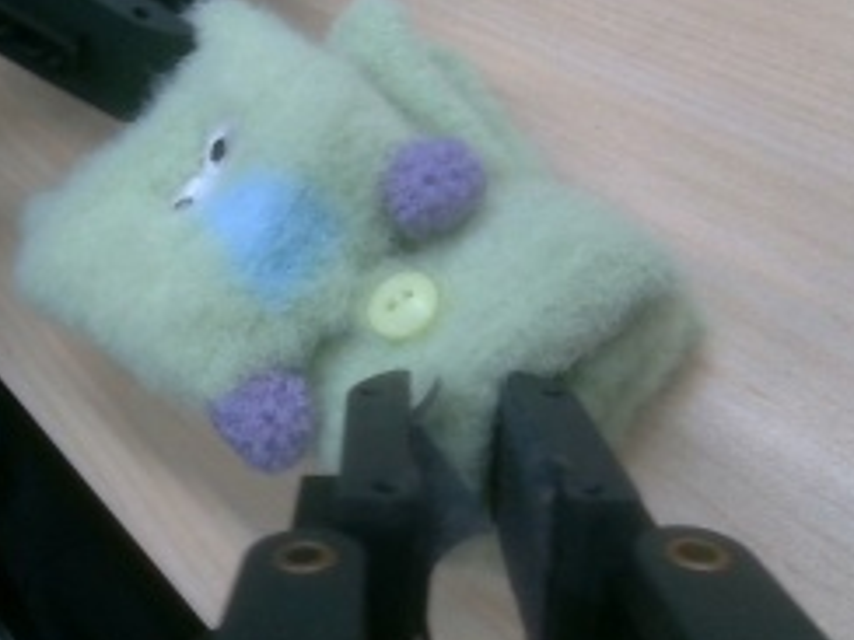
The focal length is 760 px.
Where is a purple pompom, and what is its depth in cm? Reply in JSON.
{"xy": [432, 180], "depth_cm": 10.9}
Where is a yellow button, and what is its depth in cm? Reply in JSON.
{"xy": [404, 302], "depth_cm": 11.3}
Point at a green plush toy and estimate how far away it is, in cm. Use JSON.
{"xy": [320, 232], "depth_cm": 12.5}
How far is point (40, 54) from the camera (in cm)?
14.1
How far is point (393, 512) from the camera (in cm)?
7.0
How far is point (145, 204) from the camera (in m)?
0.132
